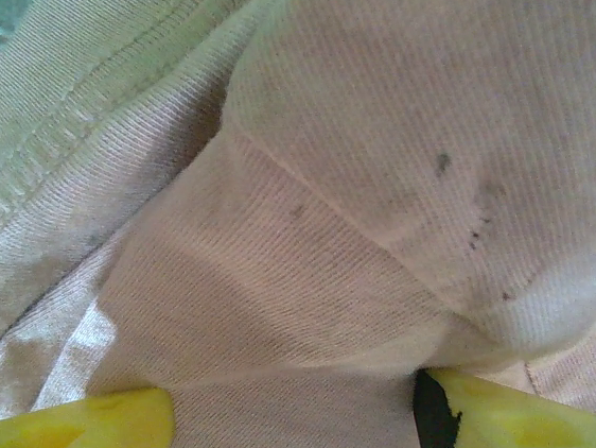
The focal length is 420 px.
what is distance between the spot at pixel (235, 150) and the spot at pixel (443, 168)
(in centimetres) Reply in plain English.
Straight-line distance, the spot at pixel (235, 150) to the spot at pixel (443, 168): 3.3 centimetres.
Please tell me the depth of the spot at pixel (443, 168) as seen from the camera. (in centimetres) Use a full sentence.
The spot at pixel (443, 168) sits 6.4 centimetres from the camera.
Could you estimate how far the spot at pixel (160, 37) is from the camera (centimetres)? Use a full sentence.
The camera sees the spot at pixel (160, 37) at a depth of 7.3 centimetres.
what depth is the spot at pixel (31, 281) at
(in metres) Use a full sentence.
The spot at pixel (31, 281) has a depth from the camera of 0.082 metres.
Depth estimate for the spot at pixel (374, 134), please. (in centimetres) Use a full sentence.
The range from the camera to the spot at pixel (374, 134) is 6.4 centimetres.
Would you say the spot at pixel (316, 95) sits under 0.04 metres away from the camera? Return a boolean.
False
